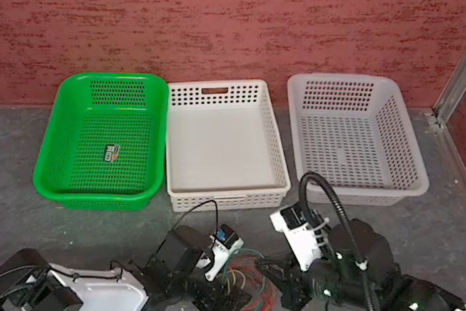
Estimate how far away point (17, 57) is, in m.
1.163
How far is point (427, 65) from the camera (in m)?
1.189
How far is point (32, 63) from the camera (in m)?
1.178
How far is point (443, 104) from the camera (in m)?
1.251
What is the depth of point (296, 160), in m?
1.014
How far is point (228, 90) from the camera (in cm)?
121.7
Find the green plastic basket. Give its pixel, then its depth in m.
(103, 146), 1.164 m
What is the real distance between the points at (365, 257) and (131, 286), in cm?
30.4
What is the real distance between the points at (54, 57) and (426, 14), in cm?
86.9
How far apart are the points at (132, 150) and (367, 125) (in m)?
0.596
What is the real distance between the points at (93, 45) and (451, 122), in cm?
95.6
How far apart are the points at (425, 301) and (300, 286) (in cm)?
16.7
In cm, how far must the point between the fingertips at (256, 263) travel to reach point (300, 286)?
10.3
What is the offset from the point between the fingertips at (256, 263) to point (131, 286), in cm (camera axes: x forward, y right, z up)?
-12.5, -18.5, -0.3
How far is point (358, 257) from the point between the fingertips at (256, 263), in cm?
23.2
